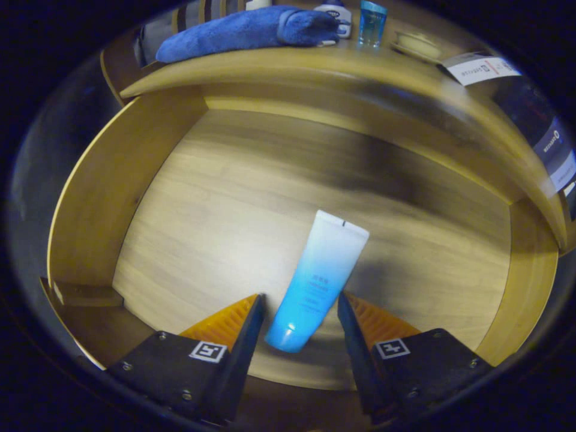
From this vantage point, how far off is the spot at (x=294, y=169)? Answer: 18.6 centimetres
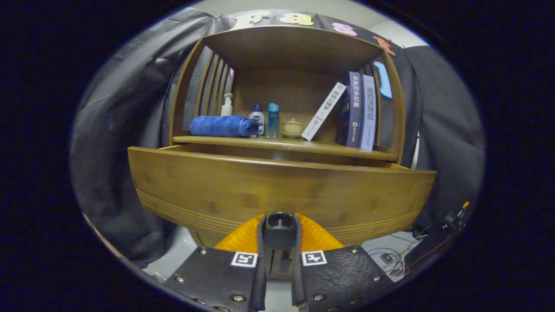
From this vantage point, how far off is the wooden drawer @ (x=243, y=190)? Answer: 16.1 centimetres
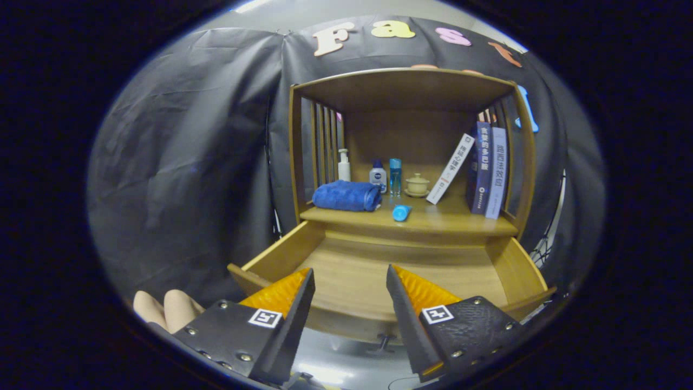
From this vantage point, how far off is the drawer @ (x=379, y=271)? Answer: 37.3 centimetres
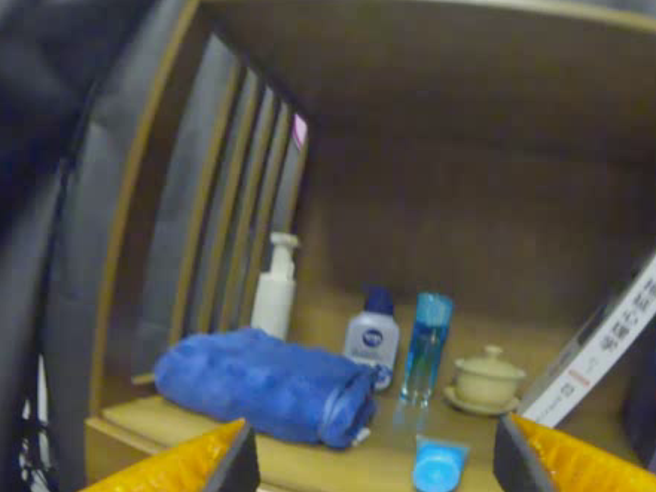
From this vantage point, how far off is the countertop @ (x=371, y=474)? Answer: 31.5 centimetres
